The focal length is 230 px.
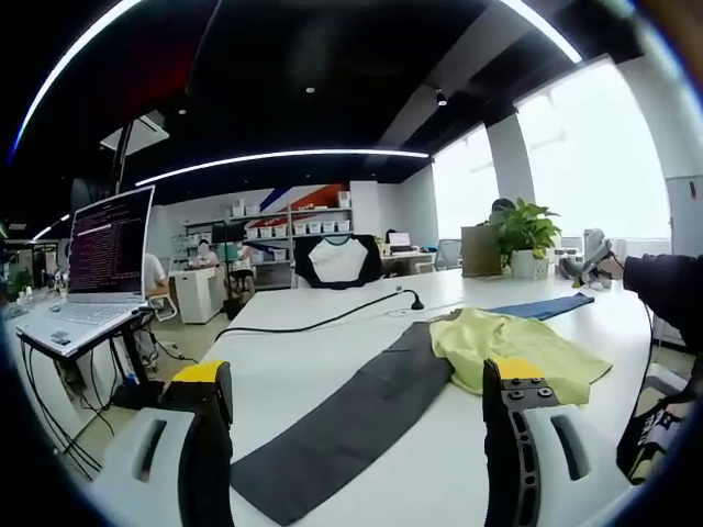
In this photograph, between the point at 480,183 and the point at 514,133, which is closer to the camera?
the point at 514,133

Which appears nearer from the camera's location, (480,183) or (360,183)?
(480,183)

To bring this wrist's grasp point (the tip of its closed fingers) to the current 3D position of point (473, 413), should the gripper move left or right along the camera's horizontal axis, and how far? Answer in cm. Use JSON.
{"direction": "right", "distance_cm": 13.2}

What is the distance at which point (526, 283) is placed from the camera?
2.462 feet

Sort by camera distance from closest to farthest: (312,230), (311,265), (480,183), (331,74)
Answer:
(311,265) → (331,74) → (480,183) → (312,230)

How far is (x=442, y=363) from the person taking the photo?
0.986 ft

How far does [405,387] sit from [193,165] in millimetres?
4799

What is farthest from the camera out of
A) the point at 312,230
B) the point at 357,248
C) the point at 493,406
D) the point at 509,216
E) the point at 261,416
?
the point at 312,230

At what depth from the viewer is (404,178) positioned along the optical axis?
5587mm

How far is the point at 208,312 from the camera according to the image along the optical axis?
2910 mm

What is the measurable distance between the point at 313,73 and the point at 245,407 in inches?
113.98

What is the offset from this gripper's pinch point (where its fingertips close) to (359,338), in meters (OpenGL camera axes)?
(0.003, -0.113, -0.340)

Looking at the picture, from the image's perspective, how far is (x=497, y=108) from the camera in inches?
87.54

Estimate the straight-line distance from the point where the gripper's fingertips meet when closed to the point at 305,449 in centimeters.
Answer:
15.1

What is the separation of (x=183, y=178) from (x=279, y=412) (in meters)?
5.74

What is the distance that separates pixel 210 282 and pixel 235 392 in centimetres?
369.7

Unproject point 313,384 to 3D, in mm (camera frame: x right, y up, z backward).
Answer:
(-67, -180, -296)

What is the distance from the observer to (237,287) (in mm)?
3842

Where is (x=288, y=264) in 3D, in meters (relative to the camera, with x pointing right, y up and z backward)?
(-1.581, -0.073, -4.960)

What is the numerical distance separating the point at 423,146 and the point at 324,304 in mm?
4250

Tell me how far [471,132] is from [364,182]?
304.4cm

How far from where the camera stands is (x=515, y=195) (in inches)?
94.93

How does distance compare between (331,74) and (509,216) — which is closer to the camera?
(509,216)

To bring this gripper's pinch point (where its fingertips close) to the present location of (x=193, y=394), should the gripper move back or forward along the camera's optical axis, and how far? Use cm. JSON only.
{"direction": "back", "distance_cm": 6.3}

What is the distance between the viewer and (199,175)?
400.0 cm

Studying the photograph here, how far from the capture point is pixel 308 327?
1.730 ft

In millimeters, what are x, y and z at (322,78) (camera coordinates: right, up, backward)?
(-436, 2136, -2058)
